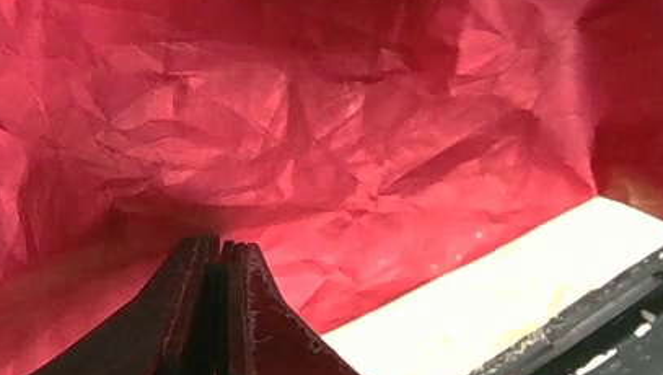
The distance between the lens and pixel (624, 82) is 0.194 m.
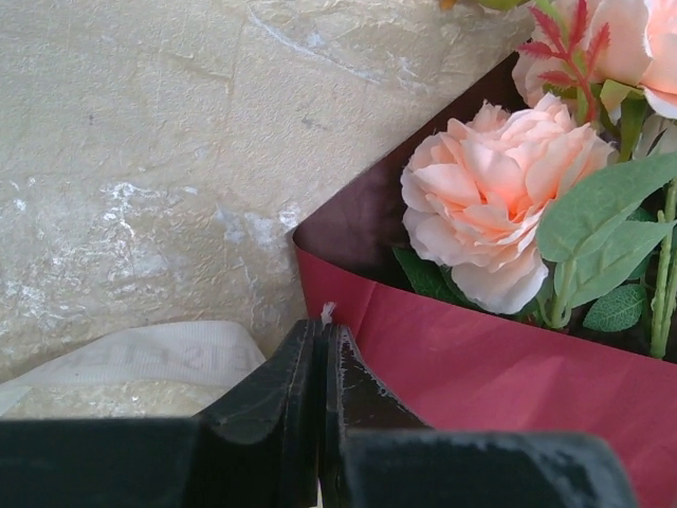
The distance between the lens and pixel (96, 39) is 0.140 m.
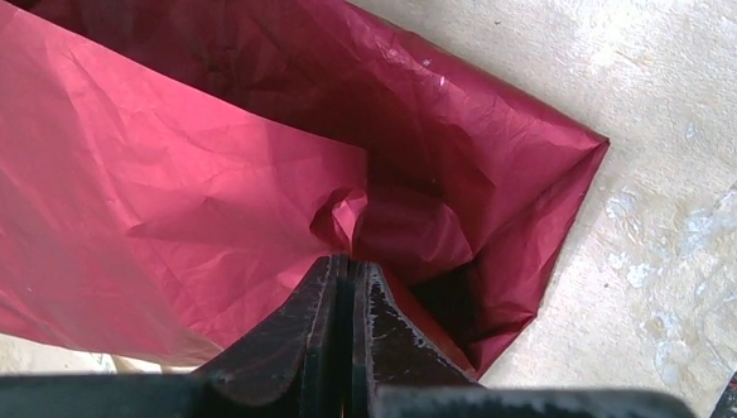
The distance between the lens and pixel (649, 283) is 0.187 m.
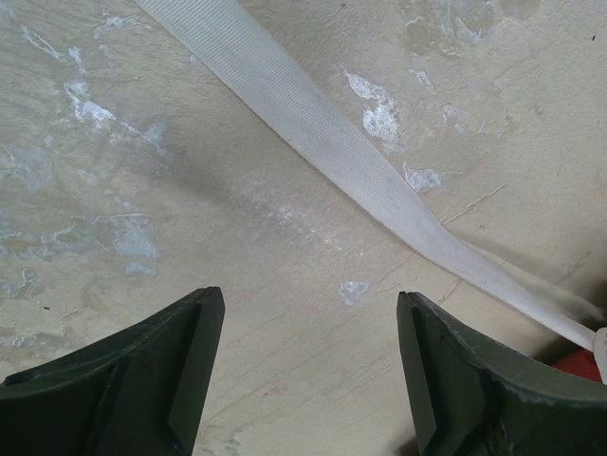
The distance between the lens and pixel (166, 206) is 0.181 m.
